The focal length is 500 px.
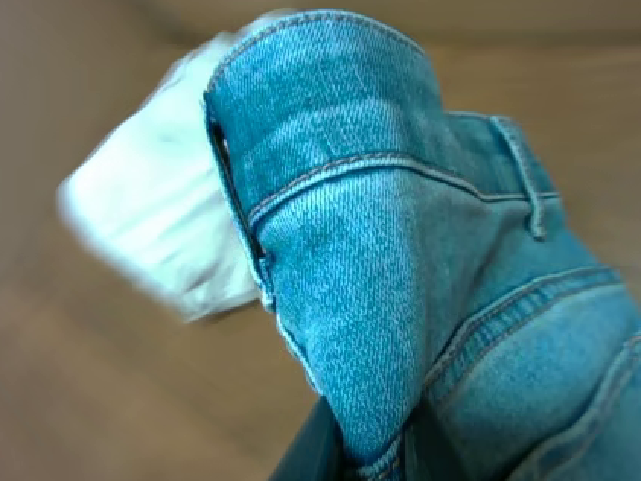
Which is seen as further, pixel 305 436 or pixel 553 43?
pixel 553 43

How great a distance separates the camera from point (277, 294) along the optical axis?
0.092m

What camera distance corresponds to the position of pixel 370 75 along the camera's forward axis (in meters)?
0.095

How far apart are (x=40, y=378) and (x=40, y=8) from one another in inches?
17.51

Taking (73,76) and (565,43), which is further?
(73,76)

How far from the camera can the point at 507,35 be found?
0.388 m

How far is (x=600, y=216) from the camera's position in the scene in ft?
0.950

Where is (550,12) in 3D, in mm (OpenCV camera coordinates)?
(169, -167, 346)

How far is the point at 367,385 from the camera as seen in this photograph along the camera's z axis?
7.9cm

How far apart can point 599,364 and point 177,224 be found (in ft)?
1.174

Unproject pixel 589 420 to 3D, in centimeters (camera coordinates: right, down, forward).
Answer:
(11.4, 7.6, 19.6)

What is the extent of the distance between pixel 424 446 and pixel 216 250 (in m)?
0.355

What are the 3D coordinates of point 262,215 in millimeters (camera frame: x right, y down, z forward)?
(-10, -5, 92)

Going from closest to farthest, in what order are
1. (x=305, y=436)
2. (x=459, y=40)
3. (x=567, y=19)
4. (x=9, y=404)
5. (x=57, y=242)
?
(x=305, y=436) → (x=567, y=19) → (x=459, y=40) → (x=9, y=404) → (x=57, y=242)

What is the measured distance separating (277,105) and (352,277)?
0.117 feet

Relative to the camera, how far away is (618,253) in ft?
0.901

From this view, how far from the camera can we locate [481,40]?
404 millimetres

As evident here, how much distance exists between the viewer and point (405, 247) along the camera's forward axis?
0.281 feet

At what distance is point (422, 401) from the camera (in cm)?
8.7

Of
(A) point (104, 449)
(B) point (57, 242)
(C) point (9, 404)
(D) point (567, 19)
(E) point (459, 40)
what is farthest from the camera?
(B) point (57, 242)

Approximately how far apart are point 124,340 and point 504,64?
1.409ft

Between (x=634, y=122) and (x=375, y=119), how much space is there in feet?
0.954

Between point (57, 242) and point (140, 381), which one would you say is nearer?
point (140, 381)
